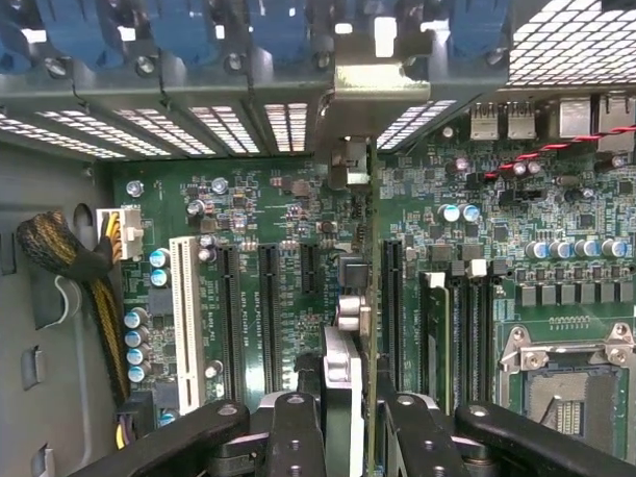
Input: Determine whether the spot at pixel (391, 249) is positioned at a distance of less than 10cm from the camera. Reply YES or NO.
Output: NO
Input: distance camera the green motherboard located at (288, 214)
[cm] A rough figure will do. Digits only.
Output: 21
